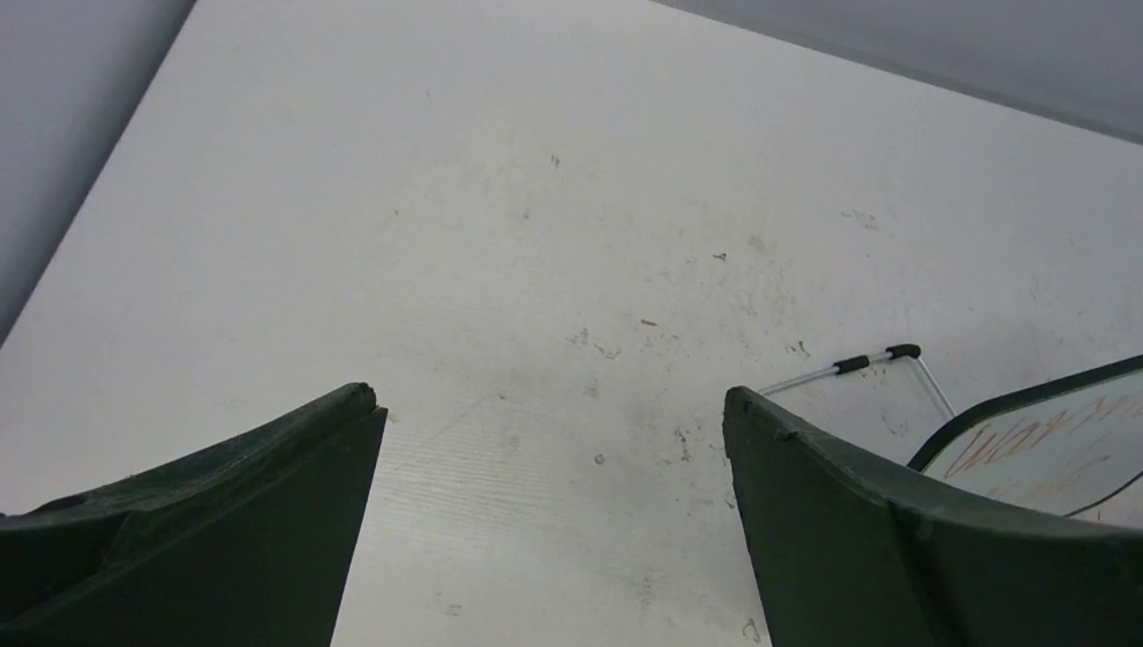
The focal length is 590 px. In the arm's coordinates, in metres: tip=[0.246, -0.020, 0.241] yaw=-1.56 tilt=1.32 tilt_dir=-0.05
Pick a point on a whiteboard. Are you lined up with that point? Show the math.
Whiteboard: at (1041, 450)
Spot straight below the gripper: (475, 511)
Offset right in the picture ≈ 0.252 m
Offset up in the picture ≈ 0.015 m
Picture right, in the arm's axes = (cos(yaw), sin(yaw)) = (cos(-1.56), sin(-1.56)) = (0.011, -1.000)
Picture up, in the arm's axes = (-sin(yaw), cos(yaw)) = (1.000, 0.011)
Move = offset right × picture right + offset up × picture up = 0.252 × (0.011, -1.000) + 0.015 × (1.000, 0.011) = (0.018, -0.252) m
New position = tip + move = (0.246, -0.020) + (0.018, -0.252) = (0.264, -0.272) m
Length of the move = √(0.018² + (-0.252)²) = 0.253 m
Lined up (within 0.02 m)? 0.253 ≥ 0.02, so no
